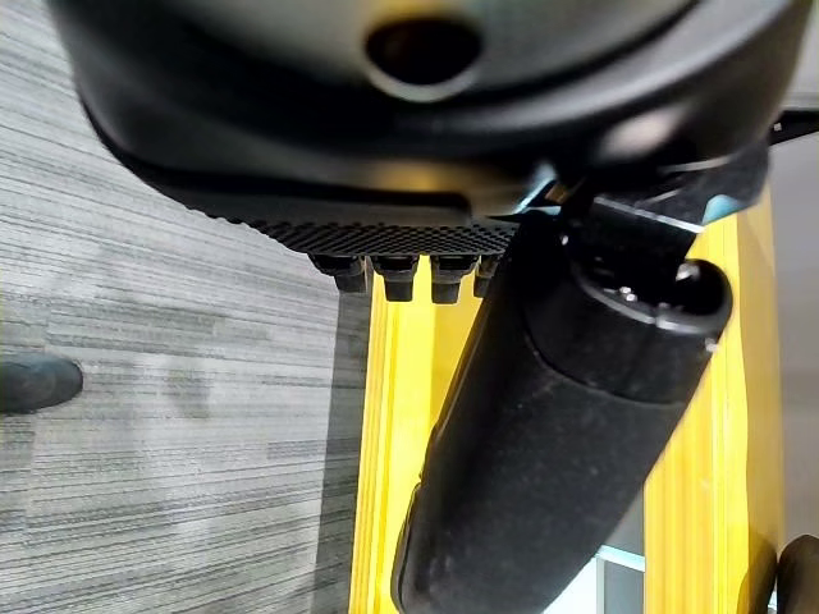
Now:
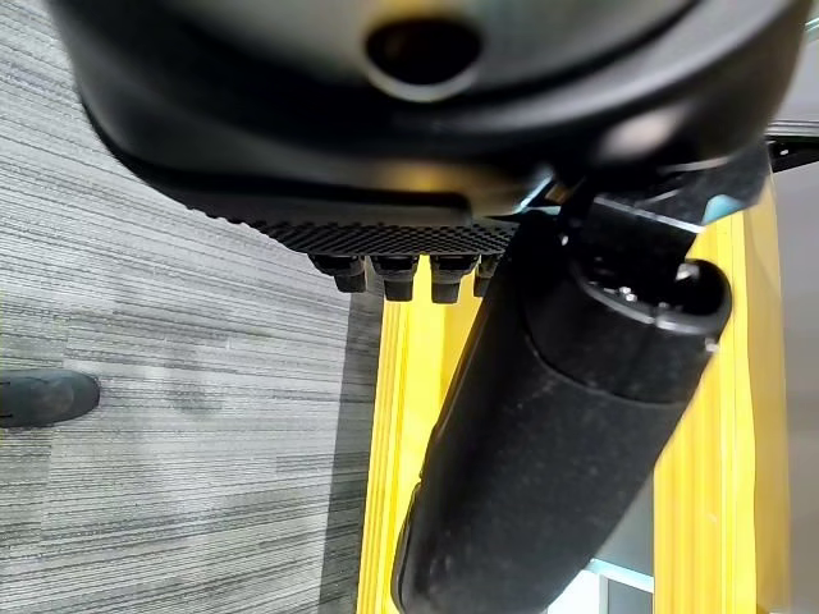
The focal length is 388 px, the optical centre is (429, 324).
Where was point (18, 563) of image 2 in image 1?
[4, 551]
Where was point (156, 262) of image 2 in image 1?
[138, 246]
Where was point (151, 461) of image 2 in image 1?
[139, 447]
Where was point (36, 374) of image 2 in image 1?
[16, 359]
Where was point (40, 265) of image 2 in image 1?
[18, 249]
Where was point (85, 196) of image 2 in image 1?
[62, 178]
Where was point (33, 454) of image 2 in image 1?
[16, 441]
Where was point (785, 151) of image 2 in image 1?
[779, 127]
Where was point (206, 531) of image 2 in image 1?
[197, 517]
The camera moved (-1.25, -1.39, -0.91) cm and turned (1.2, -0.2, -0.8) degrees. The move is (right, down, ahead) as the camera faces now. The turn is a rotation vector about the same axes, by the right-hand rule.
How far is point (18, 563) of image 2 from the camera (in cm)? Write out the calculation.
Match in image 1: (4, 551)
Lens distortion: too large to triangulate
Depth: about 42.5 cm
